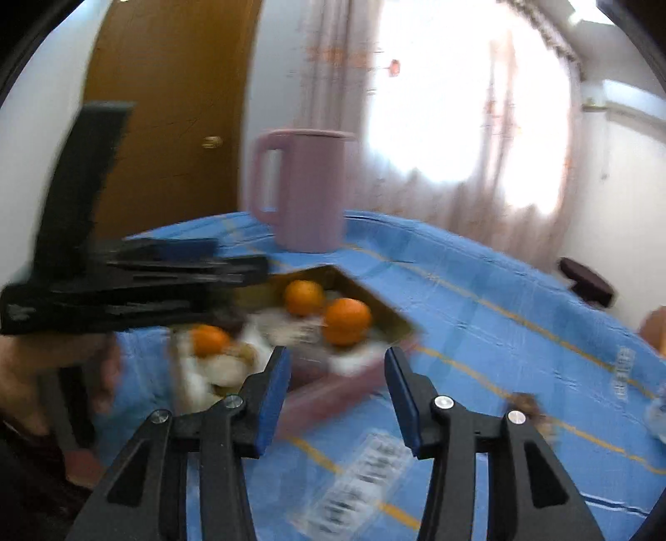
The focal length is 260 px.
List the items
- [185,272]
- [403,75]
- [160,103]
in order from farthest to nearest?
[403,75] → [160,103] → [185,272]

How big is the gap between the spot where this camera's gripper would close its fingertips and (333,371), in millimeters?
52

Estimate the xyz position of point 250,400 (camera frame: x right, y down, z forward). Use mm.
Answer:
(-29, 39, 78)

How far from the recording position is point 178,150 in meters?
0.779

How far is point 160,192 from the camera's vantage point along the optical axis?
2.677 ft

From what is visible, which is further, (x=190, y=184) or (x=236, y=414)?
(x=190, y=184)

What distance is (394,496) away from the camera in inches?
4.80

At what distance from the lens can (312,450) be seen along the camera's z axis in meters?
0.152

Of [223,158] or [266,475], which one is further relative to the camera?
[223,158]

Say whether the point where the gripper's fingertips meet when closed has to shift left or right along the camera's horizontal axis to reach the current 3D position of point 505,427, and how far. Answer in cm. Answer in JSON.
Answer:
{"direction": "right", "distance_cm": 5.3}

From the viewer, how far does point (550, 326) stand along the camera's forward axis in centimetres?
27.9

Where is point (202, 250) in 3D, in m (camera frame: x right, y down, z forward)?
(-0.112, -0.030, 0.193)

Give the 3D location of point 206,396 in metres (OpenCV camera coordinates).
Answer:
(-0.092, 0.078, 0.153)

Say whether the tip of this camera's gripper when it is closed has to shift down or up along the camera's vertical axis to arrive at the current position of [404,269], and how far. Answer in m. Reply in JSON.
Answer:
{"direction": "up", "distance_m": 0.064}

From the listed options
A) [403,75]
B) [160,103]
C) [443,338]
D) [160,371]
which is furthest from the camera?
[403,75]

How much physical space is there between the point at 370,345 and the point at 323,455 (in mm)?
127

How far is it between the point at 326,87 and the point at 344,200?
70.1 cm

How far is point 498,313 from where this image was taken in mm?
320

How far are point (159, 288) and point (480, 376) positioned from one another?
10.78 inches

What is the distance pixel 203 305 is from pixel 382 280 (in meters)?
0.309

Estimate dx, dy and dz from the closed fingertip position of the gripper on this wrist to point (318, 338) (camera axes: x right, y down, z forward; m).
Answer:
(-0.018, 0.016, 0.126)

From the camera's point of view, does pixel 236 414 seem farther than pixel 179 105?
No

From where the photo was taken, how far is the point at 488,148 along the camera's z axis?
3.387ft

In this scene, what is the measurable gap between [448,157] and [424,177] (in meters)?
0.184

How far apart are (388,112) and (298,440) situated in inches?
45.20

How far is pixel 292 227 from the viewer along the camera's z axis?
42.6 centimetres

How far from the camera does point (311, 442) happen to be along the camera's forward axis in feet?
0.516
